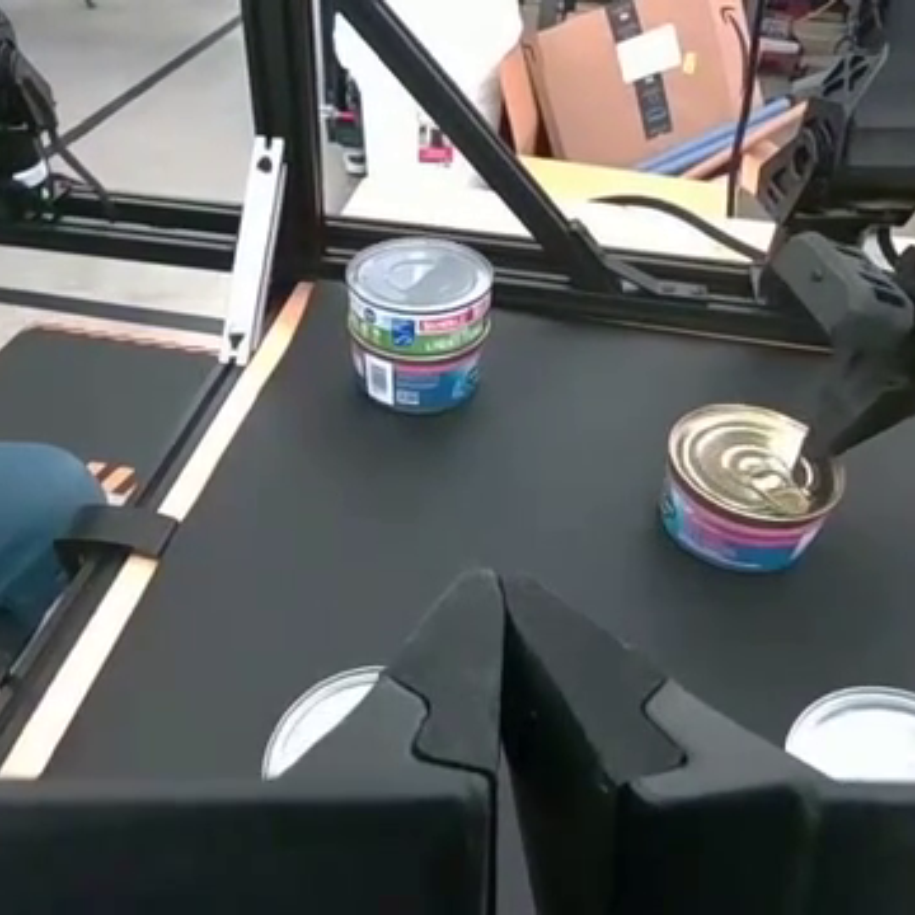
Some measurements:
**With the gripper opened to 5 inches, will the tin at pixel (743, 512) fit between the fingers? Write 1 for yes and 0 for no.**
1

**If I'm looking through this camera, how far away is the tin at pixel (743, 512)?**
15.5 inches.

